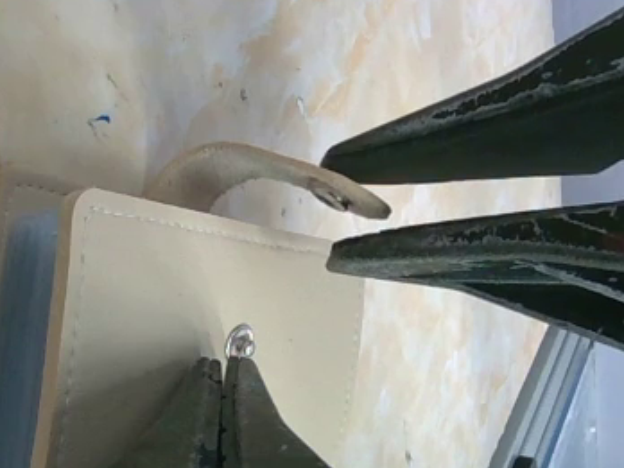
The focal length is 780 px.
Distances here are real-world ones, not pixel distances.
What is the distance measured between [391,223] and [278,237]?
0.14m

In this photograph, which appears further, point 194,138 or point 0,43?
point 194,138

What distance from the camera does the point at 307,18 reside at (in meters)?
0.23

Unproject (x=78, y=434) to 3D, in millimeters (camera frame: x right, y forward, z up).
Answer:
(-37, 117, -31)

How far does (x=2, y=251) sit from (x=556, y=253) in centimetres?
9.7

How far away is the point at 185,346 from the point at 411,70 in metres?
0.19

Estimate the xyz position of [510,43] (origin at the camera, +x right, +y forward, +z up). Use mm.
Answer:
(101, 423, 98)

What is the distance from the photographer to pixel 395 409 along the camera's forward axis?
1.006 feet

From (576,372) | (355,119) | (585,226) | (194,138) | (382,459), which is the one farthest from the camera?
(576,372)

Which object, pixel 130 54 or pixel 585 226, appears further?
pixel 130 54

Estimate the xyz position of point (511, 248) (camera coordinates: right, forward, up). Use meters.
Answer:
(0.034, 0.138, -0.003)

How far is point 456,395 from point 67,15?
10.96 inches

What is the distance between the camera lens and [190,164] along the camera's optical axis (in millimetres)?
181

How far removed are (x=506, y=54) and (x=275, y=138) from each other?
23.8 centimetres

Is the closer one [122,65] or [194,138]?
[122,65]

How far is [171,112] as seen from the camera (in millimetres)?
178

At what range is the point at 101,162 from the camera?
0.518 feet

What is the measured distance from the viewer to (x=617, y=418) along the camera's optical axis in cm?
70.0

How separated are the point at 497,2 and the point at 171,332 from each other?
0.31 meters

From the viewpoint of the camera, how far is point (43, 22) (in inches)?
5.63

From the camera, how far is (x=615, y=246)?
0.419 ft

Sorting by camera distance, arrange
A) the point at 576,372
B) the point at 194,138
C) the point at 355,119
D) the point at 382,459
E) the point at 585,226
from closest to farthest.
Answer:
the point at 585,226
the point at 194,138
the point at 355,119
the point at 382,459
the point at 576,372

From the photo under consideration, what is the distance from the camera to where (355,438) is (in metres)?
0.28
